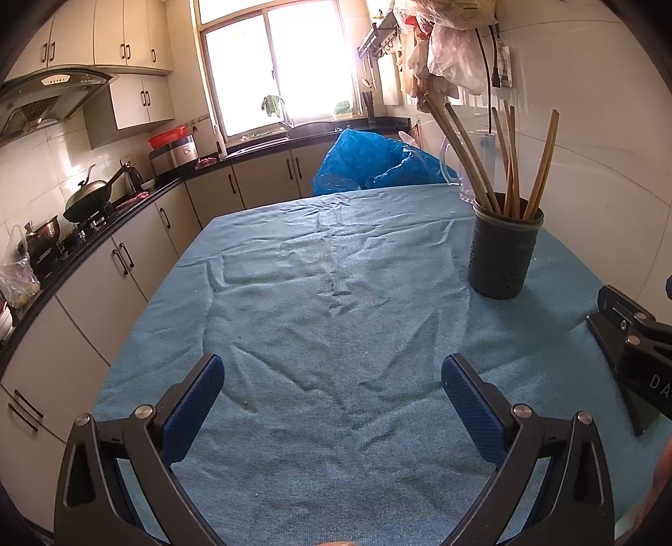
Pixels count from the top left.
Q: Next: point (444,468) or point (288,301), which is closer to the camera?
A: point (444,468)
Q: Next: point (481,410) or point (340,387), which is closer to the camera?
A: point (481,410)
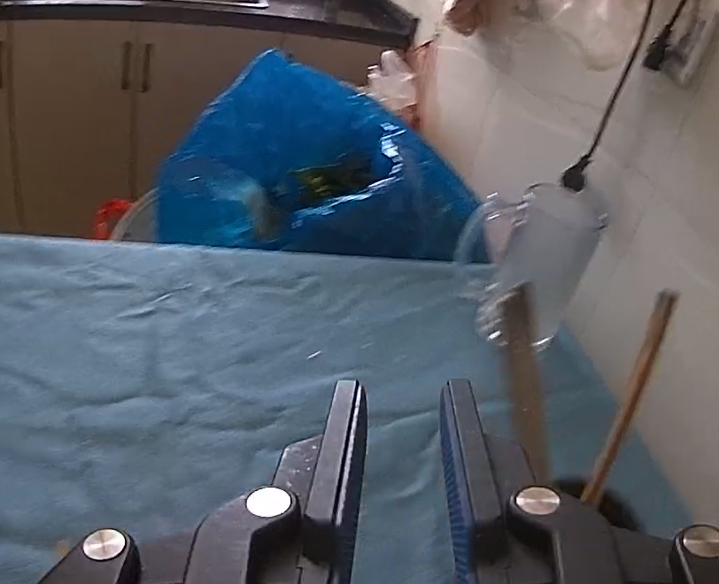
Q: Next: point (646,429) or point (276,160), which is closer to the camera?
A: point (646,429)
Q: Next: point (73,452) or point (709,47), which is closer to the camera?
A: point (73,452)
